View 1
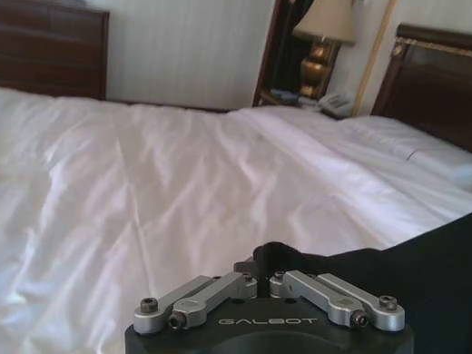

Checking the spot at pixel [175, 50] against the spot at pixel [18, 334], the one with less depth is the spot at pixel [18, 334].
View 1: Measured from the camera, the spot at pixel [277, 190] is 1.03 m away.
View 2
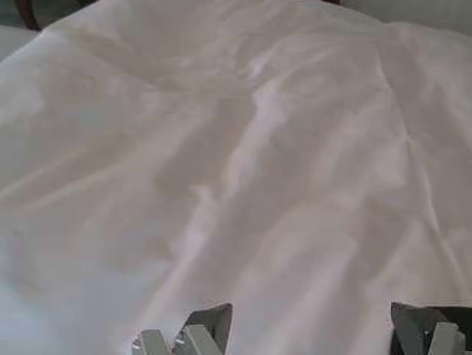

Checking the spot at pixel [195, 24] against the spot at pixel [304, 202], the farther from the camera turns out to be the spot at pixel [195, 24].
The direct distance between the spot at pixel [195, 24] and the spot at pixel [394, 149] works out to 0.48 m.
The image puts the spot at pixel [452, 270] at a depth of 0.36 m.
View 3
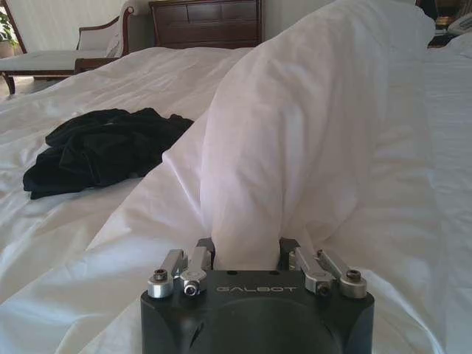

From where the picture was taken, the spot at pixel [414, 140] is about 0.41 m away.
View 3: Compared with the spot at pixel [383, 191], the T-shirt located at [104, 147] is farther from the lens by 0.15 m.
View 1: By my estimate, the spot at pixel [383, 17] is 2.28 m from the camera.
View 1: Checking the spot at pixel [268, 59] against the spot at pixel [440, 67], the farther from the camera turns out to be the spot at pixel [268, 59].
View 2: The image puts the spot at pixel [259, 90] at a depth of 0.65 m.
